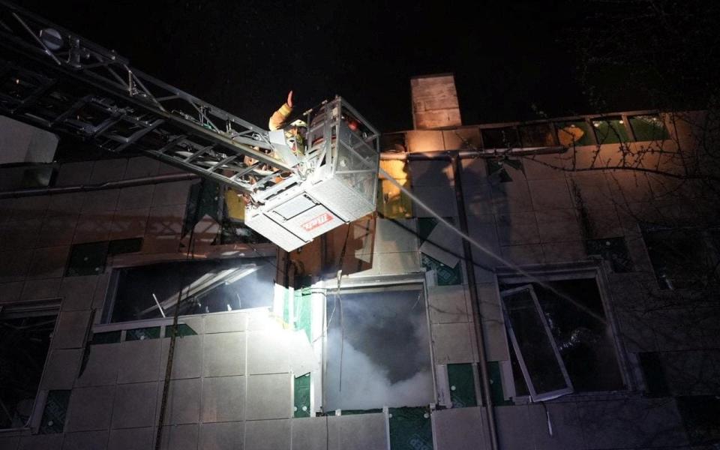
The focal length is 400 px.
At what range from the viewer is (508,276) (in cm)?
801

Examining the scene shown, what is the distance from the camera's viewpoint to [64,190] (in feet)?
30.6

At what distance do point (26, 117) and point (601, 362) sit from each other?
9711 mm

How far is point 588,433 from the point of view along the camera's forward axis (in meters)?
6.57

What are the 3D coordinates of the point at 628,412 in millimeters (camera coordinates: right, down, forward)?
(4478, 3138, 6680)

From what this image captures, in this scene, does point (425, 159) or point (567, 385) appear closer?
point (567, 385)

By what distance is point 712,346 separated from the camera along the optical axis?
697 centimetres

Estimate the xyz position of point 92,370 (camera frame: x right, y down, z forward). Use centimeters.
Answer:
(-515, 281, 771)

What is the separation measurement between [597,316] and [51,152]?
43.4 feet

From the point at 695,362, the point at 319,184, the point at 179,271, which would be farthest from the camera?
the point at 179,271

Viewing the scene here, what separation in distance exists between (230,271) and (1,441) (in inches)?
196

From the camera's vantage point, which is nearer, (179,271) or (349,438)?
(349,438)

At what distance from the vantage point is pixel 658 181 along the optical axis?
27.3 feet

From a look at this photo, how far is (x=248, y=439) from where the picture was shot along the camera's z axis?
273 inches

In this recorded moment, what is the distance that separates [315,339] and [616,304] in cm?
568

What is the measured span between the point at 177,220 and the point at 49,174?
368cm

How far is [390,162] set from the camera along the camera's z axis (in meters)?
9.02

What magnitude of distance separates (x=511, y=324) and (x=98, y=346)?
26.7 feet

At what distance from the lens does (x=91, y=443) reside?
7176 mm

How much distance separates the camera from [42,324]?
877 centimetres

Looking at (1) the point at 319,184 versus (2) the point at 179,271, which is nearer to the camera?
(1) the point at 319,184

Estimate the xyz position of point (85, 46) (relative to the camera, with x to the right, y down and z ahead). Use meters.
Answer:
(-3.25, -2.12, 4.73)

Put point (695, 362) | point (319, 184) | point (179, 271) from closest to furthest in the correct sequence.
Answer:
point (319, 184), point (695, 362), point (179, 271)
